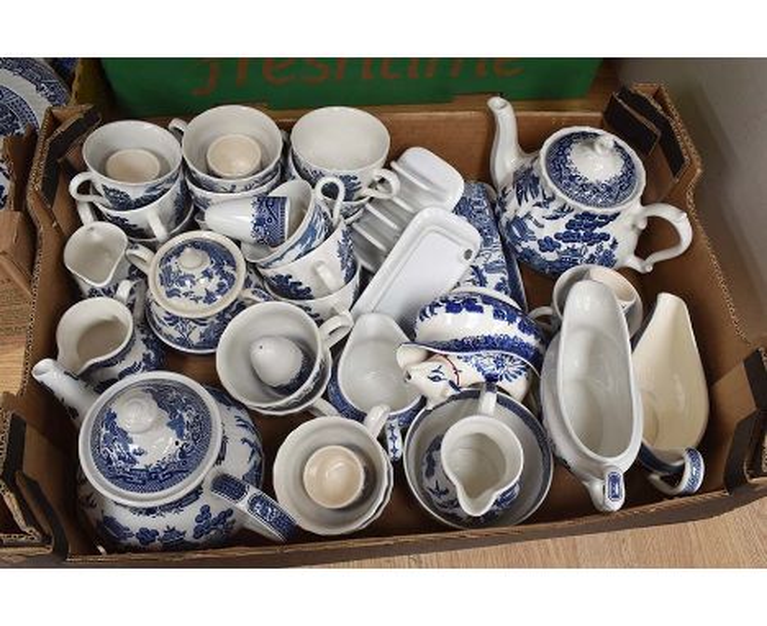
<question>Edge to edge, how wide is the white teacup located at 326,489? [inches] A rough figure will do. Answer in JSON.</question>
<answer>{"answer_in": 4}</answer>
<question>Determine the physical width of the teapot lid located at 149,440. [inches] A rough figure will do. Answer in JSON.</question>
<answer>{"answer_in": 4}</answer>
<question>More than 3in wide: is that true of the willow pattern teapot located at 574,199? Answer in JSON.</question>
<answer>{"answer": true}</answer>
